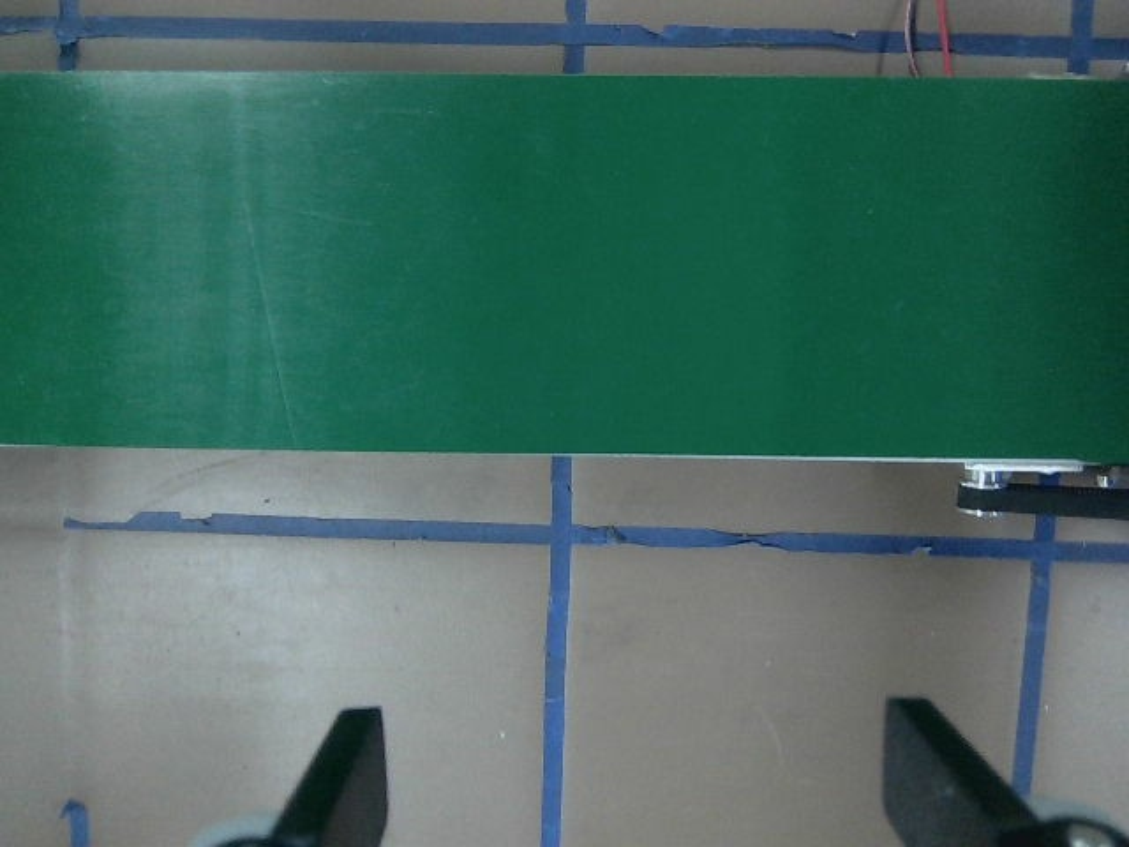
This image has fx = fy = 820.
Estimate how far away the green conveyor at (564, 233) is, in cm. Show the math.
Real size ≈ 14.7 cm
Endpoints: (562, 452), (567, 78)
Size in the image = sqrt((567 - 562)^2 + (452 - 78)^2) = 374 px
Distance from the camera = focal length * real size / size in the image = 820 * 14.7 / 374 = 32.2 cm
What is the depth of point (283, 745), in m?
0.422
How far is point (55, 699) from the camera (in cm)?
42.2
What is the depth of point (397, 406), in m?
0.332
